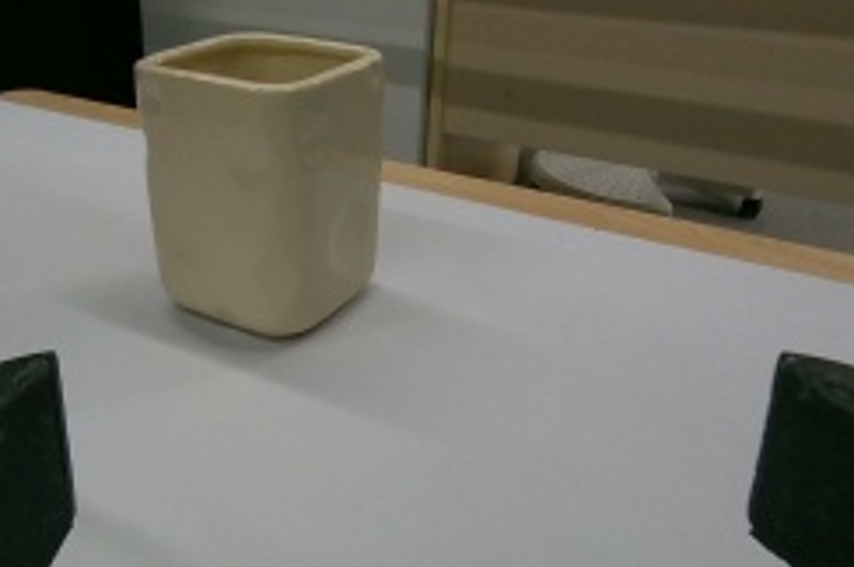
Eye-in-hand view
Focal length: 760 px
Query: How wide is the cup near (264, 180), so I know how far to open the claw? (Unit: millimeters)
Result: About 95 mm.
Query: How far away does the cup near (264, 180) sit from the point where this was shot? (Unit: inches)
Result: About 11 in.
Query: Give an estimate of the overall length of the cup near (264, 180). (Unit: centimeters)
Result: About 13 cm.
